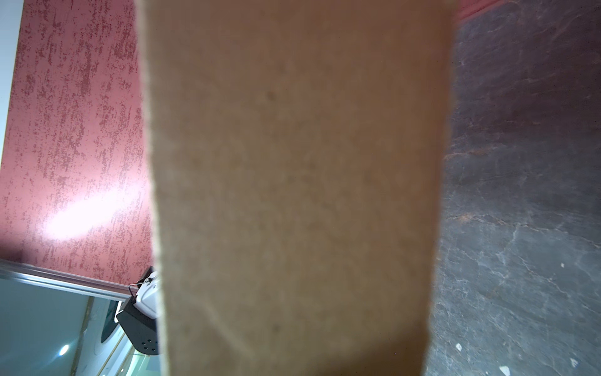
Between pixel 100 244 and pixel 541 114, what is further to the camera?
pixel 100 244

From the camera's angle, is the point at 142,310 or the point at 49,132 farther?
the point at 49,132

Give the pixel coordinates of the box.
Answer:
[293,179]

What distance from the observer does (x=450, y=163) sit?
36.9 cm

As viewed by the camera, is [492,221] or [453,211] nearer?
[492,221]

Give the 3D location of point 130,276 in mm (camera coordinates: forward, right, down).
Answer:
(696, -550, 292)

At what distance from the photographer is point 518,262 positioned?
0.247 metres

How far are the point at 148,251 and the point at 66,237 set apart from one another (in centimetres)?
22.2

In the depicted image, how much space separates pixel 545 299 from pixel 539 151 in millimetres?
160

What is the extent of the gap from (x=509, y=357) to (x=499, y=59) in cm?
39.9

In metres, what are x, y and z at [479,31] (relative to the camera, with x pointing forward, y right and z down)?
(0.400, 0.348, -0.267)

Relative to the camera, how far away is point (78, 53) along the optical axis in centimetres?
54.5

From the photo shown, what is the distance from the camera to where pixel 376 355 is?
5.9 cm

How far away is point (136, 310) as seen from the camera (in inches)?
13.76

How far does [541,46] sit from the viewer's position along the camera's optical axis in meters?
0.296

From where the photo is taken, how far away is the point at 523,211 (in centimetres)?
25.7

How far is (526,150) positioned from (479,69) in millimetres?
183

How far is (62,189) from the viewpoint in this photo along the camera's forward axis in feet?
1.981
